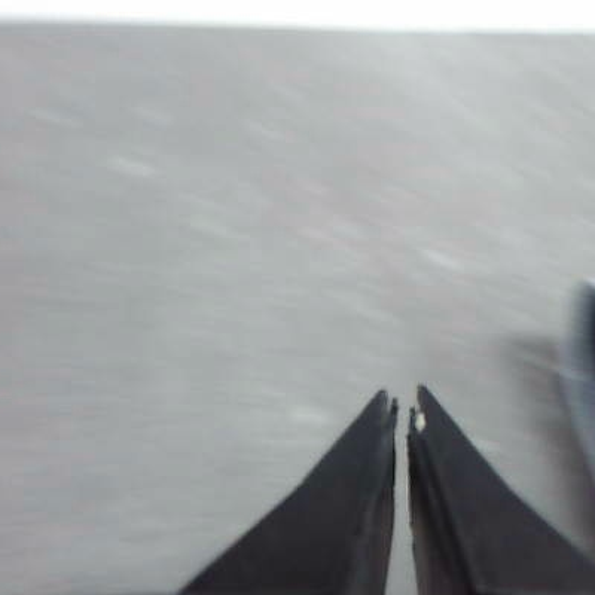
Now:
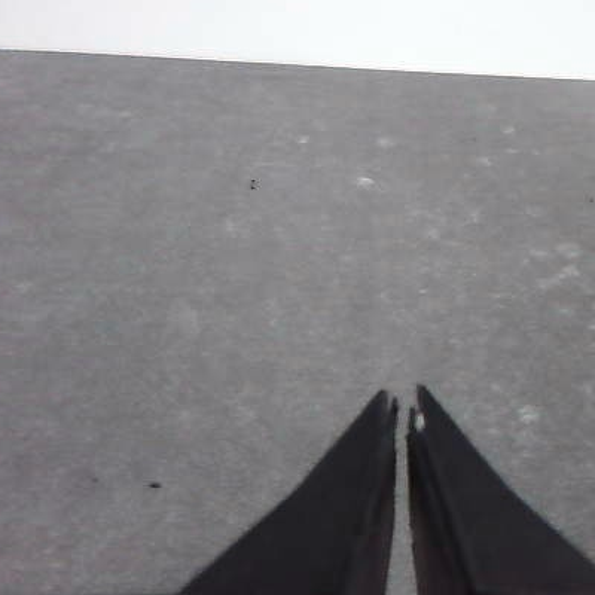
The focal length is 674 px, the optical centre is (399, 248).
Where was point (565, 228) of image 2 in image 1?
[342, 204]
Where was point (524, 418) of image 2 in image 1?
[300, 421]
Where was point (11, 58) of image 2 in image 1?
out of view
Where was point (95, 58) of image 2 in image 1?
out of view
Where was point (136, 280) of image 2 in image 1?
out of view
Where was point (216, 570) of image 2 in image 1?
on the gripper
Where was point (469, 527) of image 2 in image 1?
on the gripper
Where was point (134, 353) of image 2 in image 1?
out of view
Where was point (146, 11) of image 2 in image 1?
out of view
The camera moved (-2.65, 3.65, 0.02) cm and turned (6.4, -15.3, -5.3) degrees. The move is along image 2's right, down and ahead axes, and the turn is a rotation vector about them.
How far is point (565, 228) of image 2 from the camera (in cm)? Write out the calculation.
Match in image 1: (342, 204)
Lens distortion: small
With the camera's turn undone = (342, 204) rotated by (-6.4, 15.3, 5.3) degrees = (524, 283)
Parallax in y = 283 − 228 = 55 px
Pixels from centre = 283 − 248 = 35 px
Depth = (focal length × move down − pixels from centre × move ahead) / parallax = (674 × 3.65 − 35 × 0.02) / 55 = (2460.1 − 0.7) / 55 = 2459.4 / 55 = 44.7 cm
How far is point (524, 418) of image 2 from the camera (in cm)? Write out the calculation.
Match in image 1: (300, 421)
Lens distortion: small
With the camera's turn undone = (300, 421) rotated by (-6.4, 15.3, 5.3) degrees = (461, 501)
Parallax in y = 501 − 418 = 83 px
Pixels from centre = 501 − 248 = 253 px
Depth = (focal length × move down − pixels from centre × move ahead) / parallax = (674 × 3.65 − 253 × 0.02) / 83 = (2460.1 − 5.06) / 83 = 2455.04 / 83 = 29.6 cm
